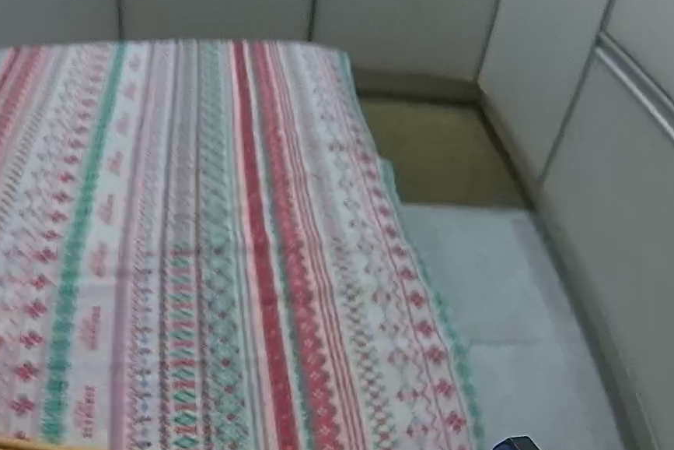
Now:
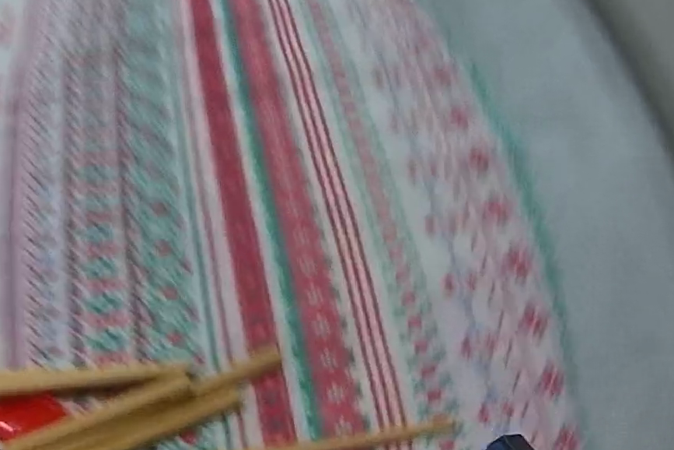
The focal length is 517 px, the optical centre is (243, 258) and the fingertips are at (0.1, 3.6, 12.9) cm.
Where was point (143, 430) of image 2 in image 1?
out of view
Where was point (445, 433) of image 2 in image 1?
out of view
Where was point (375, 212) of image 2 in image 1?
[366, 383]
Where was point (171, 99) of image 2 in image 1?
[236, 291]
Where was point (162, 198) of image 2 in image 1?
[229, 358]
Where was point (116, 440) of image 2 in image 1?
out of view
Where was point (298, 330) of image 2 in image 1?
out of view
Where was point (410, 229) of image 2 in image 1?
[387, 395]
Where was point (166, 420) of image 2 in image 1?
out of view
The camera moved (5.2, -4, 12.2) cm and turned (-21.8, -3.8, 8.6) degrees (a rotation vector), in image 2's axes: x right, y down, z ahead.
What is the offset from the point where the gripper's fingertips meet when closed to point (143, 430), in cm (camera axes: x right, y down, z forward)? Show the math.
Same point in image 1: out of view, so can't triangulate
Depth ≈ 18.9 cm
Right of the camera ≈ -3.8 cm
Down from the camera ≈ 6.6 cm
Offset = (right, down, depth) − fingertips = (-3.8, 6.6, 18.9) − (0.1, 3.6, 12.9) = (-3.9, 3.0, 6.0) cm
Is that point where the fingertips would close? no
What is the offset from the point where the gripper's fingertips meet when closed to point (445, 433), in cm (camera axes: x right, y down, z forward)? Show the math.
Same point in image 1: out of view, so can't triangulate
Depth ≈ 18.4 cm
Right of the camera ≈ 7.9 cm
Down from the camera ≈ 6.8 cm
Offset = (right, down, depth) − fingertips = (7.9, 6.8, 18.4) − (0.1, 3.6, 12.9) = (7.8, 3.2, 5.5) cm
Is that point where the fingertips would close? no
